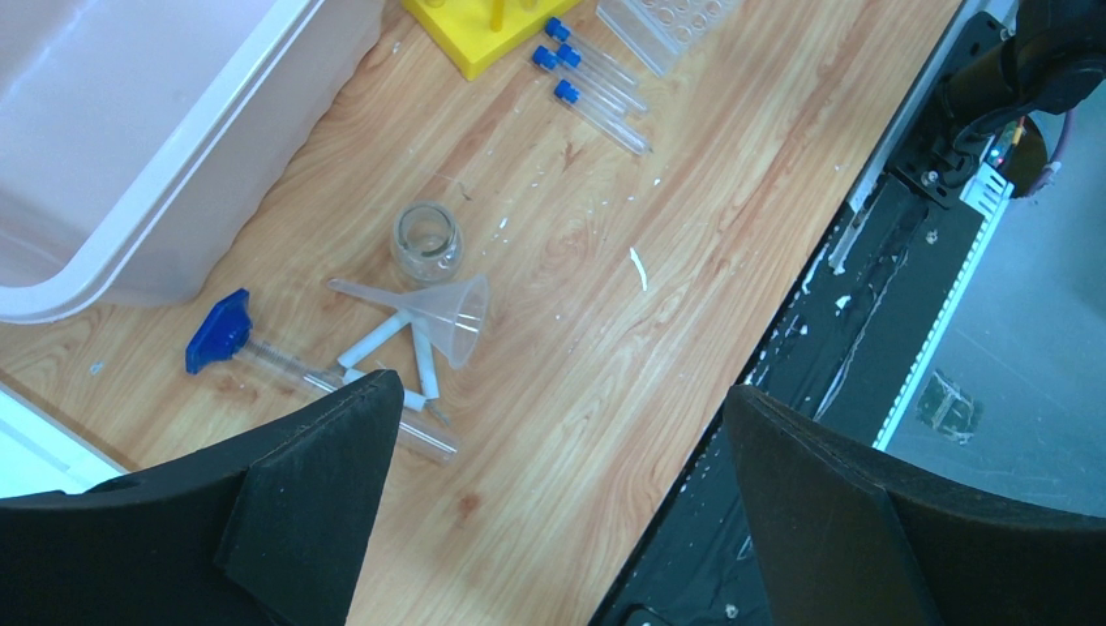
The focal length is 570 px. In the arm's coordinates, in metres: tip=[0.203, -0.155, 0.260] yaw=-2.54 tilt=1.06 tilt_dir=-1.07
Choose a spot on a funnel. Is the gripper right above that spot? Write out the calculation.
Funnel: pixel (448, 307)
Where the gripper would land: (500, 406)
Offset right in the picture ≈ -0.038 m
Offset up in the picture ≈ 0.061 m
Picture right, in the arm's axes = (cos(yaw), sin(yaw)) = (cos(-2.54), sin(-2.54)) = (-0.824, -0.566)
Picture up, in the arm's axes = (-sin(yaw), cos(yaw)) = (0.566, -0.824)
Move = offset right × picture right + offset up × picture up = -0.038 × (-0.824, -0.566) + 0.061 × (0.566, -0.824) = (0.066, -0.029) m
Goal = tip + move = (0.203, -0.155) + (0.066, -0.029) = (0.269, -0.184) m
Distance to move = √(0.066² + (-0.029)²) = 0.072 m
Lined up (within 0.02 m)? 0.072 ≥ 0.02, so no
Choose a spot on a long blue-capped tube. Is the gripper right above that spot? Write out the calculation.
Long blue-capped tube: pixel (578, 98)
Where the gripper would land: (500, 406)
Offset right in the picture ≈ 0.050 m
Offset up in the picture ≈ 0.236 m
Picture right, in the arm's axes = (cos(yaw), sin(yaw)) = (cos(-2.54), sin(-2.54)) = (-0.824, -0.566)
Picture up, in the arm's axes = (-sin(yaw), cos(yaw)) = (0.566, -0.824)
Move = offset right × picture right + offset up × picture up = 0.050 × (-0.824, -0.566) + 0.236 × (0.566, -0.824) = (0.092, -0.223) m
Goal = tip + move = (0.203, -0.155) + (0.092, -0.223) = (0.295, -0.378) m
Distance to move = √(0.092² + (-0.223)²) = 0.241 m
Lined up (within 0.02 m)? 0.241 ≥ 0.02, so no
